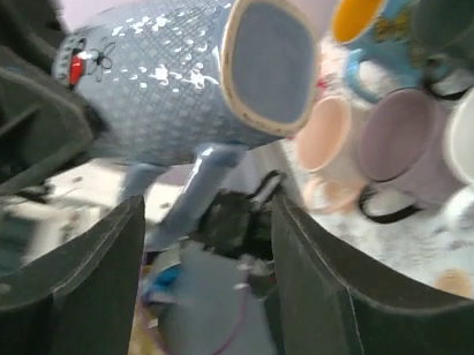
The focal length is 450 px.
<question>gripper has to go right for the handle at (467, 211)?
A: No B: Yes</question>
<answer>B</answer>
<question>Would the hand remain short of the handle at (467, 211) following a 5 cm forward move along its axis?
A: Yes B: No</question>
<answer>A</answer>
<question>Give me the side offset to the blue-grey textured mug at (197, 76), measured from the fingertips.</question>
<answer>left 0.3 cm</answer>
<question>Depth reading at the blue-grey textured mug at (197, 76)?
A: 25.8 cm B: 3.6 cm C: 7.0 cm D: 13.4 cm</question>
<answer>D</answer>
